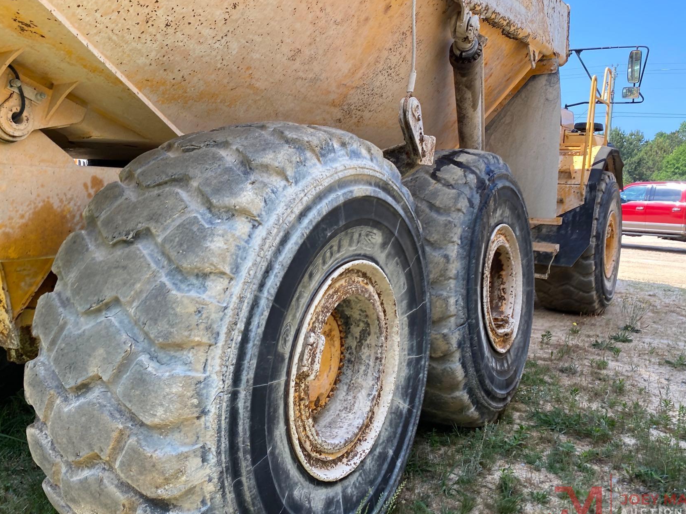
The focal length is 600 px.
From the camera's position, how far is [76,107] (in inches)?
76.1

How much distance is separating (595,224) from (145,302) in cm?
508

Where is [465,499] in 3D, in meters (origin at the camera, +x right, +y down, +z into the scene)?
(0.48, 0.95, 2.42)

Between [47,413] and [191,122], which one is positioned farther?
[191,122]

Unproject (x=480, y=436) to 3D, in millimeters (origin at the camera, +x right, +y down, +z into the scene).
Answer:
(667, 871, 2982)

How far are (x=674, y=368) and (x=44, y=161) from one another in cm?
442

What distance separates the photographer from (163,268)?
1488mm

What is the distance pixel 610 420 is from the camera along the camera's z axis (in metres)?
3.28

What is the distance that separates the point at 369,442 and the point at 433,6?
6.41ft

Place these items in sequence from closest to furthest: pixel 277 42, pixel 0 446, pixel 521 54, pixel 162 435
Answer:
1. pixel 162 435
2. pixel 277 42
3. pixel 0 446
4. pixel 521 54

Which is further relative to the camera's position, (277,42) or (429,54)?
(429,54)

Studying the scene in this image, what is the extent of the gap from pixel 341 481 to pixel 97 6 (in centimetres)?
161

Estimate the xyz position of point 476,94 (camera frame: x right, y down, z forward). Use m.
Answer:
(0.73, -0.89, 3.30)

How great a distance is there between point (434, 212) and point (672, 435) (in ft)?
5.75

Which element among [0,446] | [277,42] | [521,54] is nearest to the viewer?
[277,42]

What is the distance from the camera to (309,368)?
71.9 inches

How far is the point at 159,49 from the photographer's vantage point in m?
1.85

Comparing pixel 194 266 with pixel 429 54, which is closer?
pixel 194 266

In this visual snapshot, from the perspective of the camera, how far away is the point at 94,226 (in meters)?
1.67

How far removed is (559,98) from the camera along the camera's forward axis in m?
4.33

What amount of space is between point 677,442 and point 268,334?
241cm

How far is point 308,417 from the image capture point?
1.85 meters

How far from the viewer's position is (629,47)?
5841mm
